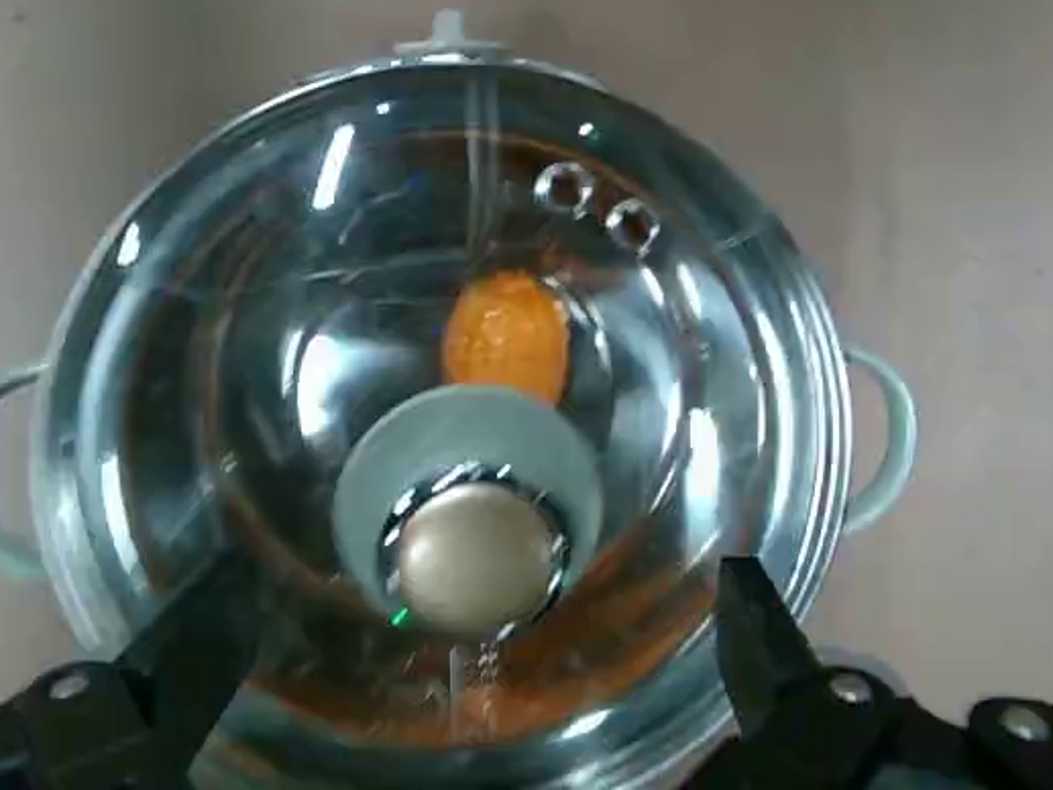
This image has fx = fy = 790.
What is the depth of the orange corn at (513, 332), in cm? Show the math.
Physical size ~ 4.5 cm
Endpoints: (449, 318), (568, 345)
Size in pixels = sqrt((568 - 449)**2 + (345 - 318)**2) = 122 px
Distance from the camera = focal length * physical size / size in pixels = 790 * 4.5 / 122 = 29.1 cm
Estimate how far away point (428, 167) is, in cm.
25.8
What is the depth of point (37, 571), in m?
0.235
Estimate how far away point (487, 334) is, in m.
0.283
